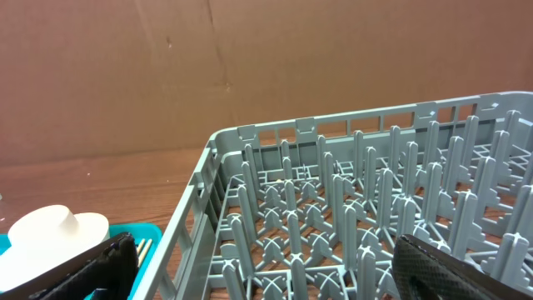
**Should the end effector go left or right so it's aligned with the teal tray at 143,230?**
Left!

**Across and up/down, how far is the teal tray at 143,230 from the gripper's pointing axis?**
Shift 17.2 centimetres to the left and 19.2 centimetres down.

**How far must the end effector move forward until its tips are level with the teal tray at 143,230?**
That'd be 22.6 centimetres.

